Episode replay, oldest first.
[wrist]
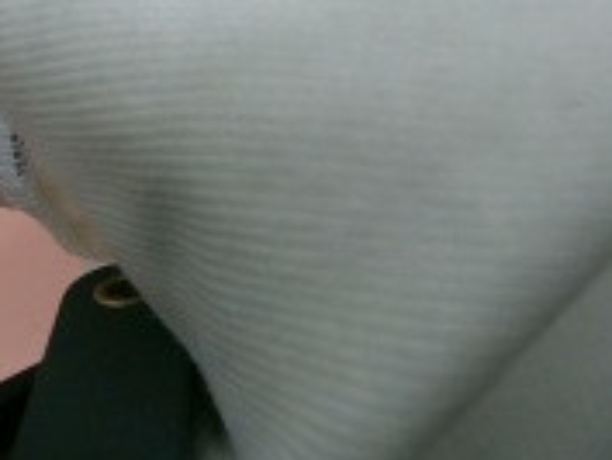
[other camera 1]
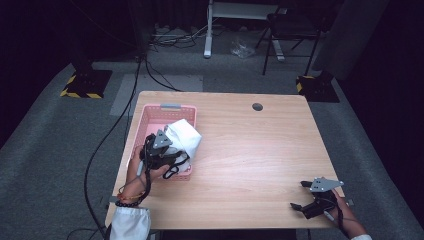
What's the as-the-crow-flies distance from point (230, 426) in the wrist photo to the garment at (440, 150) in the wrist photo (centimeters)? 3.1 centimeters
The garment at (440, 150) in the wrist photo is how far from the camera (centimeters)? 5.1 centimeters
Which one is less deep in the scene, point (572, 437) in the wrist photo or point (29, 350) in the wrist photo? point (572, 437) in the wrist photo
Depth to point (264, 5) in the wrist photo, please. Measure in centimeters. 5.6 centimeters
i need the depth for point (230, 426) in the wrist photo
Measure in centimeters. 6.6 centimeters
